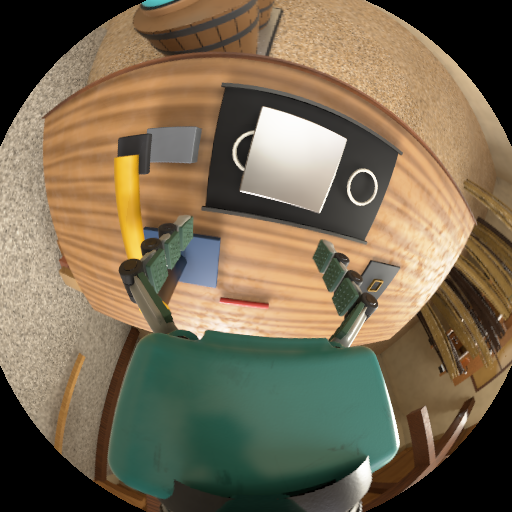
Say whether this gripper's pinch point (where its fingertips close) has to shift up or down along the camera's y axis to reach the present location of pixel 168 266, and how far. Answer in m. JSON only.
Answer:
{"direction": "down", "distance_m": 0.024}

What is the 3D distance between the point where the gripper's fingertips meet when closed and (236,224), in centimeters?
17.3

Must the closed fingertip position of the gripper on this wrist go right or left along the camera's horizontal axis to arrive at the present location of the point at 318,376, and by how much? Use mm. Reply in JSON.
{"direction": "right", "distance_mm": 16}

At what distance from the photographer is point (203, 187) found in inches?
10.57

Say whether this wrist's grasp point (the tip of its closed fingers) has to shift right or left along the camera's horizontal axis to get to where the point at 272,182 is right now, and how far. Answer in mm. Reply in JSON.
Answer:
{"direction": "right", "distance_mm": 24}

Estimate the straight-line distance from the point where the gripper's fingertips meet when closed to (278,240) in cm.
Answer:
19.0

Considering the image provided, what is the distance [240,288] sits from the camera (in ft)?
1.342

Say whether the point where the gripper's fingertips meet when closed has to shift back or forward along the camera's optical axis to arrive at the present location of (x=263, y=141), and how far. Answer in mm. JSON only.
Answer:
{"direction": "forward", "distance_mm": 52}

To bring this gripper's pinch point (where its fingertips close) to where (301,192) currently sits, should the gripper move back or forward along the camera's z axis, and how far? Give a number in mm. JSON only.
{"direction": "forward", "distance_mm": 97}

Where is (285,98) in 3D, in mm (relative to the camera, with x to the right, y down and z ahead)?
(45, -241, 173)

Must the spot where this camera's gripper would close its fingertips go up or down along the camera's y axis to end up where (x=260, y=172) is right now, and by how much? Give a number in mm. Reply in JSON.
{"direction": "up", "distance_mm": 108}

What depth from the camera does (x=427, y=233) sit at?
12.43 inches

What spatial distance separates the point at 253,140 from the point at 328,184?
135 mm

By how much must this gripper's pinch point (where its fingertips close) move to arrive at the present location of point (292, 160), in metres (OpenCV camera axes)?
(0.053, -0.125, 0.069)

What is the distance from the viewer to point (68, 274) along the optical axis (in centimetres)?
70.0

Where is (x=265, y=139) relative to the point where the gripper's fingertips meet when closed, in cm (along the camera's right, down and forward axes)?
(1.3, -15.0, 5.1)

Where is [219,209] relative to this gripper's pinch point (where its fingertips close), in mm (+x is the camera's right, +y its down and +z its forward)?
(-63, -63, 127)

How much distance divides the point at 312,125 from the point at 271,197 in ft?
0.439

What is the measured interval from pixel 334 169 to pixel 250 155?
5.24 inches

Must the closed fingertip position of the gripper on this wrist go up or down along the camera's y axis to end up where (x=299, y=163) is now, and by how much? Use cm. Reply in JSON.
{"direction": "up", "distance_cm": 12.2}
